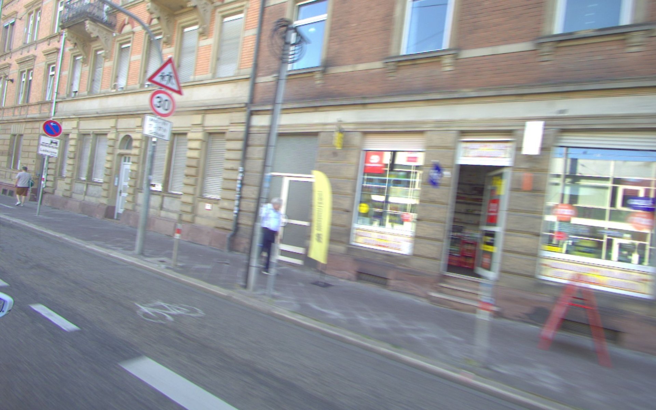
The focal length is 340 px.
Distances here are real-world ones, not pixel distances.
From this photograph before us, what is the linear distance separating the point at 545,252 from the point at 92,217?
15.5m

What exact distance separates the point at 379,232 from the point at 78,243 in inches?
290

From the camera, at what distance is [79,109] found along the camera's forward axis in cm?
1520

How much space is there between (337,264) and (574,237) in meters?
4.63

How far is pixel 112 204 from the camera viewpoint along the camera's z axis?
1350 centimetres

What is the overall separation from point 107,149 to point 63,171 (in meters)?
4.10

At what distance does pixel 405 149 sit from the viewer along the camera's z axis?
742 cm

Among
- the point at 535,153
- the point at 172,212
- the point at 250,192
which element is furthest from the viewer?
the point at 172,212

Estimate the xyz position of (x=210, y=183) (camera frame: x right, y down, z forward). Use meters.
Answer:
(-3.79, -0.93, 10.72)

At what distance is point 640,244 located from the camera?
566 centimetres

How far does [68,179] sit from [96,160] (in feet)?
6.63

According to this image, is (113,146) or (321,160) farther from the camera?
(113,146)

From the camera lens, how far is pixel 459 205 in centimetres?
1129

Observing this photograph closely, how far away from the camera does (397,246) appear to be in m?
7.44

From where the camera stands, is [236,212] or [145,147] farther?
[145,147]

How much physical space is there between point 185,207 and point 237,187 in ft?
8.02

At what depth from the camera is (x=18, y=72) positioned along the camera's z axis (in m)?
19.5

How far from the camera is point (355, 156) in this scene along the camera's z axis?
7787 mm

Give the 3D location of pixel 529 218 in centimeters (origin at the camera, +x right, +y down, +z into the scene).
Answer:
(351, 8, 592)

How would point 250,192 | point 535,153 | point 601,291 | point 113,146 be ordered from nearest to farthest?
point 535,153 < point 601,291 < point 250,192 < point 113,146

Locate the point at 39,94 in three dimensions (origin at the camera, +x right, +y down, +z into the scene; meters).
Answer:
(-15.16, -6.00, 17.63)

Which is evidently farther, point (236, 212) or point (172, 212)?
point (172, 212)

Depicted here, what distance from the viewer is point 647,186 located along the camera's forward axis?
5.41m
